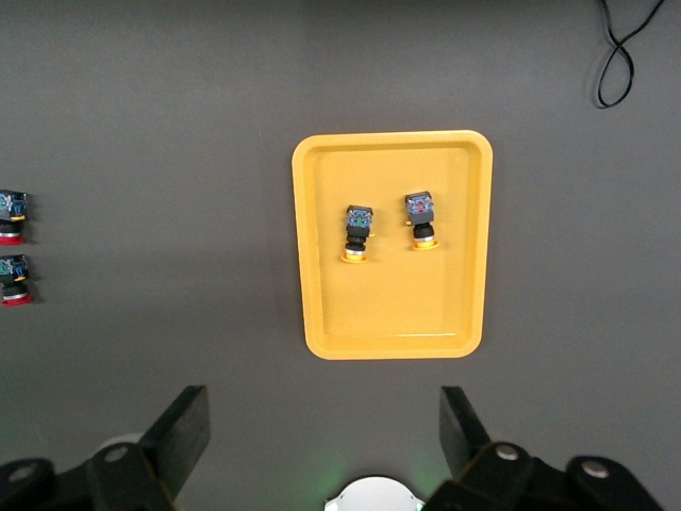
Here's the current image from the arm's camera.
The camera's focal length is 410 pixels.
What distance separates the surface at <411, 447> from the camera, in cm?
71.1 centimetres.
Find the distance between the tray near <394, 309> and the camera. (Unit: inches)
25.1 inches.
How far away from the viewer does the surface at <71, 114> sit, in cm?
57.9 centimetres.
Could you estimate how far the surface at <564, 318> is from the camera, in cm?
63.0 centimetres.
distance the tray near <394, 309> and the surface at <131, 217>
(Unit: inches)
16.6 inches.
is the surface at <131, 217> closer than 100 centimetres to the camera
Yes.
